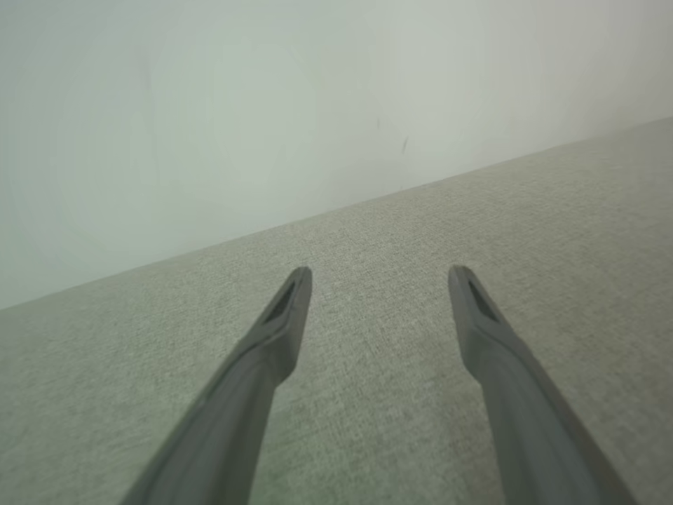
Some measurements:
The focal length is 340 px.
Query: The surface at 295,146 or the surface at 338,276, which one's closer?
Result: the surface at 338,276
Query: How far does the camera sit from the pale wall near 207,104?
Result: ~40cm
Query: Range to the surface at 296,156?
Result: ~45cm
